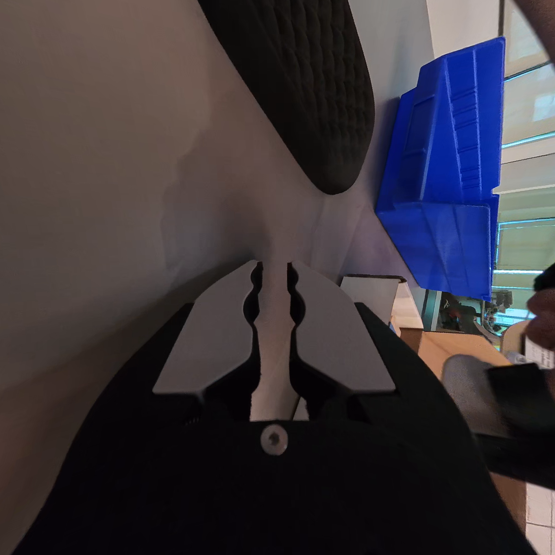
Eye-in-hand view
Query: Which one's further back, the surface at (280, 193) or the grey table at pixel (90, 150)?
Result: surface at (280, 193)
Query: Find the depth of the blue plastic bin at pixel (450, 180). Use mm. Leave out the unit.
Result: 425
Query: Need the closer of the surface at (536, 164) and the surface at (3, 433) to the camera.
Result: surface at (3, 433)
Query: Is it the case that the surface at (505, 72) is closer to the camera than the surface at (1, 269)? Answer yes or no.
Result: No.
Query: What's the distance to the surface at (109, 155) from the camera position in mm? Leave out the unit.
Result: 90
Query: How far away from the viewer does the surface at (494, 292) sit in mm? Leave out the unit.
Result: 4692
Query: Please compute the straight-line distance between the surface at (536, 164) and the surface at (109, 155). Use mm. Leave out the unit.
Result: 3861
